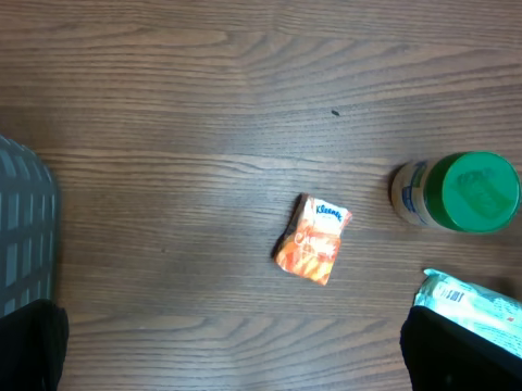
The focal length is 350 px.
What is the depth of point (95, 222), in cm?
34.8
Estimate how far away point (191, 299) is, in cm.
35.3
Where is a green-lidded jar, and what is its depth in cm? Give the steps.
Location: (456, 193)
Edge pixels: (453, 229), (459, 154)
Size in pixels = sqrt((459 - 453)**2 + (229 - 154)**2) = 75 px
Real size ~ 6.0 cm
Depth = focal length * real size / size in pixels = 350 * 6.0 / 75 = 28.0 cm
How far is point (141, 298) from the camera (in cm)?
35.1
